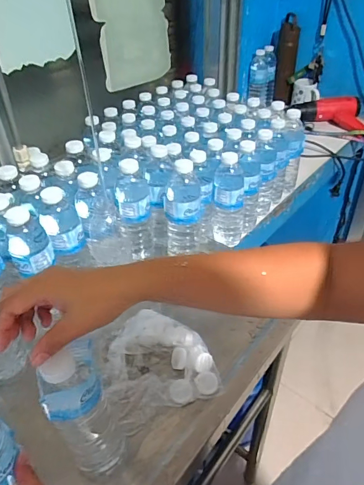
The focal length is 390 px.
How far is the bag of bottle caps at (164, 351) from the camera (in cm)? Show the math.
Edge pixels: (108, 361), (214, 361)
Real span: about 15.9 cm
Span in the image = 214 - 108 = 106 px
Depth = focal length * real span / span in the image = 390 * 15.9 / 106 = 58.5 cm
